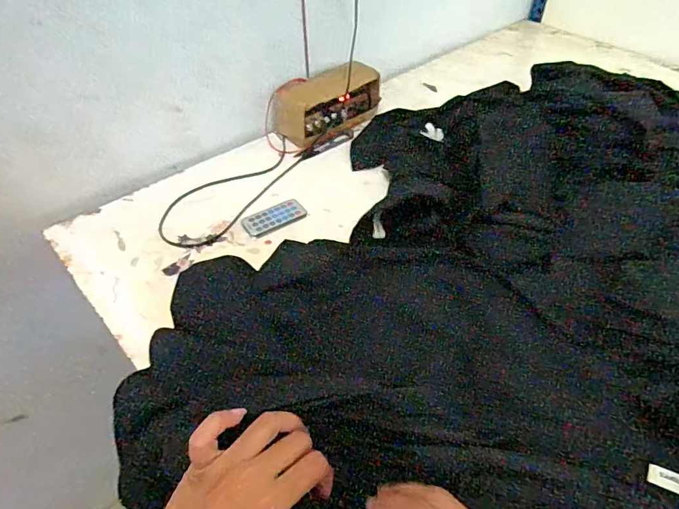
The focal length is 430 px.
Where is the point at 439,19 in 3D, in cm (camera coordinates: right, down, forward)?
(22.1, -51.7, 94.4)

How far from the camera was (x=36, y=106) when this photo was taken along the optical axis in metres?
0.511

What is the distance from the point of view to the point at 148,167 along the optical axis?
66.7cm

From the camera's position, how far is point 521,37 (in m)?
1.050

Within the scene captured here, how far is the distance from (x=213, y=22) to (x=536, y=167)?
477mm

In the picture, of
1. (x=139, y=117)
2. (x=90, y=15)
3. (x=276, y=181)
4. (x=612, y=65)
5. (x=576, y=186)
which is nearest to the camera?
(x=90, y=15)

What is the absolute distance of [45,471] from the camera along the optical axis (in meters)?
1.008

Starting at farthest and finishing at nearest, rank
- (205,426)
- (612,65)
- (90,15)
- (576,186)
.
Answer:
(612,65) > (576,186) > (90,15) > (205,426)

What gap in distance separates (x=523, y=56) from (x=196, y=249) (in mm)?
839

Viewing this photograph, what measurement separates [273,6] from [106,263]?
0.432 m

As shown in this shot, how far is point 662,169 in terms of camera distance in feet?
1.815

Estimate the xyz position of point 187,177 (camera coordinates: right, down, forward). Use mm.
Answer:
(-224, -114, 657)

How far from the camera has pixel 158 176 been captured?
68.4 cm

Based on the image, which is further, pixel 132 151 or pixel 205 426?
pixel 132 151

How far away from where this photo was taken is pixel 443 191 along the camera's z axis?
21.86 inches

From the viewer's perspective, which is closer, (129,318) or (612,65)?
(129,318)

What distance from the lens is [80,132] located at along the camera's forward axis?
57.2 cm

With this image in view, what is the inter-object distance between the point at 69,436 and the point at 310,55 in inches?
38.83

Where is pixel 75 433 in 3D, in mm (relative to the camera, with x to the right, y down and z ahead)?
(-607, 412, 1034)

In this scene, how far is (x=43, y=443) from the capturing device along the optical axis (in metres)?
0.979

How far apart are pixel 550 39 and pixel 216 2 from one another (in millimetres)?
831

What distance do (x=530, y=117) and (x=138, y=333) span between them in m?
0.575

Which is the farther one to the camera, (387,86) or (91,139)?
(387,86)
